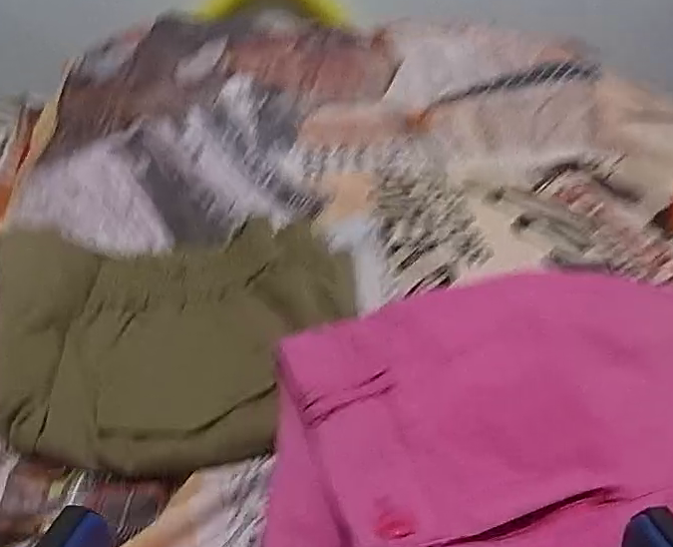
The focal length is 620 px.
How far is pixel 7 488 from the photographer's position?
0.323 meters

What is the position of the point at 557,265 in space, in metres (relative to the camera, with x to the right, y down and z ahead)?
(0.158, -0.008, 0.420)

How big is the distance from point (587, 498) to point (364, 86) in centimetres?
53.9

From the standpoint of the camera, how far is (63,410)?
1.171ft

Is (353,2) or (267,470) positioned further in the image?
(353,2)

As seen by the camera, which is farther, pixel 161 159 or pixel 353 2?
pixel 353 2

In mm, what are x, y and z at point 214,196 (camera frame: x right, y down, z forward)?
(-119, -77, 593)

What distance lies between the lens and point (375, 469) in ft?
0.918

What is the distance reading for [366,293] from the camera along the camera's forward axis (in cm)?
44.9

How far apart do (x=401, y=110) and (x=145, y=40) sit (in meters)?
0.331

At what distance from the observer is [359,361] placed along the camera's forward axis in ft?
1.134

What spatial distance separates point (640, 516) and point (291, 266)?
14.12 inches

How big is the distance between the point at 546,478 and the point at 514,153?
0.420 m

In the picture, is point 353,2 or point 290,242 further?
point 353,2

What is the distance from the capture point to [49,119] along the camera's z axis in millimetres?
692

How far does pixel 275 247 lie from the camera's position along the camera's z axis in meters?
0.454

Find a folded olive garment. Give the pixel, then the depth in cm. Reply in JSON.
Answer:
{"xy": [153, 355], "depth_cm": 39.7}

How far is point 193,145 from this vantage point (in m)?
0.617
